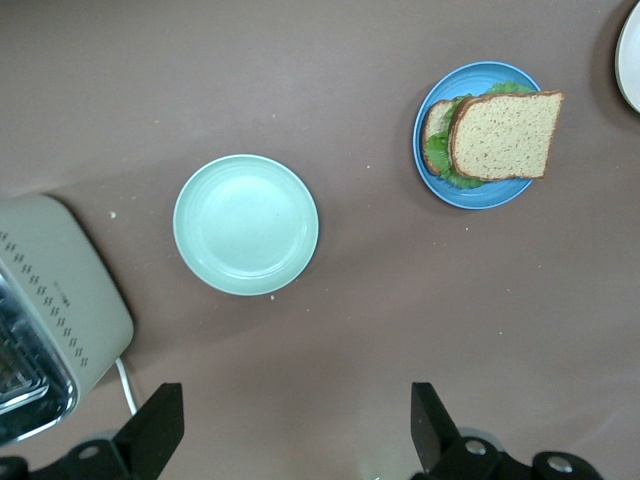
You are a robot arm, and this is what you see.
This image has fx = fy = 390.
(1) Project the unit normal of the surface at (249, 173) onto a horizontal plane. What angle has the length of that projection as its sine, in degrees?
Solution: 20 deg
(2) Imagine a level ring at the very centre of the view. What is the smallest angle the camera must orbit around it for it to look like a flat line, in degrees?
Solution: 76 deg
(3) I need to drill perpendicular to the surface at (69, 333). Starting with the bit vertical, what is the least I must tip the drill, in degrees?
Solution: 90 deg
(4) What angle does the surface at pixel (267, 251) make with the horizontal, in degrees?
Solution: 2 deg
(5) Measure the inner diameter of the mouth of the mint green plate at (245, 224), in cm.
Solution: 18.6 cm
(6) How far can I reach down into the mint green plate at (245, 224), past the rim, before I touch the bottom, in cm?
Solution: 1.6 cm
